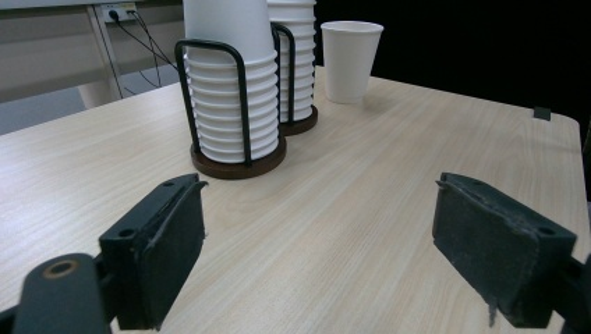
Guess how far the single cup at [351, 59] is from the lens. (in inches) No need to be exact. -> ~16 in
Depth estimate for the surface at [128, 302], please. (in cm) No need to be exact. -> ~7 cm
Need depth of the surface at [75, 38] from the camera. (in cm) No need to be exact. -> ~122 cm
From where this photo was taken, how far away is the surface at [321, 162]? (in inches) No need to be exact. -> ~13 in
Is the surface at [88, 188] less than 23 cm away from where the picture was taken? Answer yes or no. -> no
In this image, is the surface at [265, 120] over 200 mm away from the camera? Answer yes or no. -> yes
